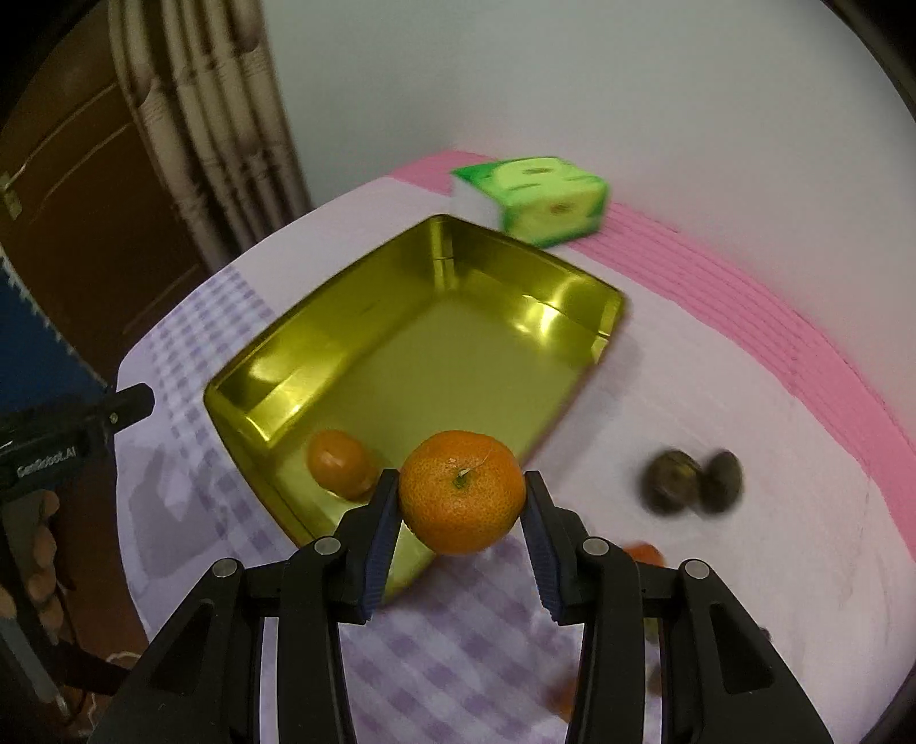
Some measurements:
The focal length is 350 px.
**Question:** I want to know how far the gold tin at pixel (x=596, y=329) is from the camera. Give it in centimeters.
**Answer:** 24.6 centimeters

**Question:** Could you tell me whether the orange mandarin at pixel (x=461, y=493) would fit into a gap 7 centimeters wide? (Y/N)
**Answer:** Y

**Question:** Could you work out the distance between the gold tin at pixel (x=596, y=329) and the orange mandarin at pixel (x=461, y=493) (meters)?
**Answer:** 0.196 meters

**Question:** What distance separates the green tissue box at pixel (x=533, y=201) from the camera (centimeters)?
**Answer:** 26.6 centimeters

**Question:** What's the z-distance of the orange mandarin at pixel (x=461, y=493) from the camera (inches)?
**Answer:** 3.7 inches

